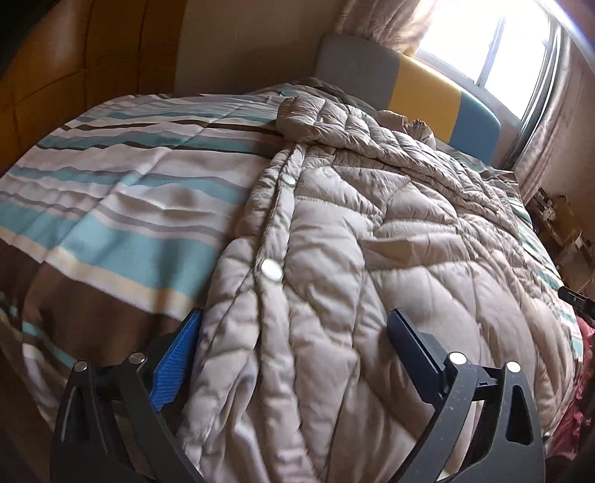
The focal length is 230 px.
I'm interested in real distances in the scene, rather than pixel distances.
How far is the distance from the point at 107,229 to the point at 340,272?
182mm

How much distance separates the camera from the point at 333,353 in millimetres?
91

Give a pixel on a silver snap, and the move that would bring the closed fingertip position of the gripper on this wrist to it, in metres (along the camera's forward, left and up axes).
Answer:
[270,268], offset (-0.013, 0.013, 0.025)

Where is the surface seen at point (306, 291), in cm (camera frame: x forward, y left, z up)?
(11.3, -0.5, -2.1)

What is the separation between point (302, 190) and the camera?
17.8 cm

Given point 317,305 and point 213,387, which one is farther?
point 317,305

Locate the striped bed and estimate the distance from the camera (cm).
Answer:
[112,193], 16.9 cm

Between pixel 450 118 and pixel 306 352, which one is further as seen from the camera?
pixel 450 118

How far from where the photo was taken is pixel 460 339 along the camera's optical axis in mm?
99

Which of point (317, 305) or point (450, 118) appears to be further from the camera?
point (450, 118)

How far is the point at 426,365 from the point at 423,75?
1.23 metres

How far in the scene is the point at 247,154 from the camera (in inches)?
9.95

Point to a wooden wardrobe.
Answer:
[56,74]

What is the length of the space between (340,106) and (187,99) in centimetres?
34.5

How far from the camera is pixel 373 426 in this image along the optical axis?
7.2cm

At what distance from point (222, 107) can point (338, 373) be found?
0.47 m

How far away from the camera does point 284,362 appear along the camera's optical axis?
0.283ft

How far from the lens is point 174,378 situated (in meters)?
0.07

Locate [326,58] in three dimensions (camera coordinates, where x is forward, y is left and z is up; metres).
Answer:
(0.766, -0.133, 0.855)

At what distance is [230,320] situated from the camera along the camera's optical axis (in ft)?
0.31
